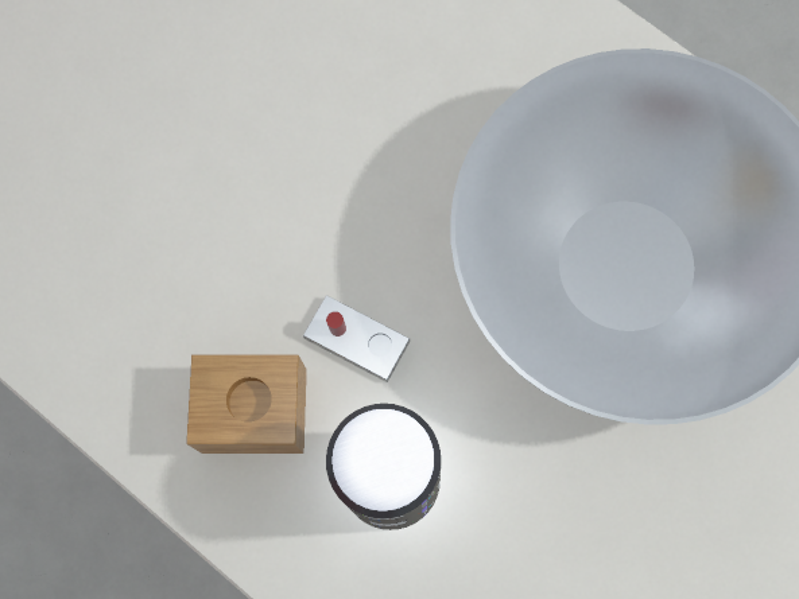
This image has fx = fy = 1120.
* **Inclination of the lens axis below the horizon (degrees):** 75 deg
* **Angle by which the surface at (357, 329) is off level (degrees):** 0 deg
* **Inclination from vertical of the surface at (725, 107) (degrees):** 33 deg
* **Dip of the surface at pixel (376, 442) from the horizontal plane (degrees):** 0 deg
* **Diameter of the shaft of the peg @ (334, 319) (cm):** 1.2cm
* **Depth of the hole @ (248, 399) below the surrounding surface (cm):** 1.2cm
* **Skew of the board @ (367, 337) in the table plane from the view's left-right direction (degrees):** 29 deg
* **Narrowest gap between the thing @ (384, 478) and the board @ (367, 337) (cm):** 3.4cm
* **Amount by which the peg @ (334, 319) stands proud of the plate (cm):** 2.4cm
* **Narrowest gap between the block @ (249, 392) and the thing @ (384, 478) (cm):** 2.9cm
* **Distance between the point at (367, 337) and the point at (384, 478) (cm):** 15.7cm
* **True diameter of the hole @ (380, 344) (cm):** 1.7cm
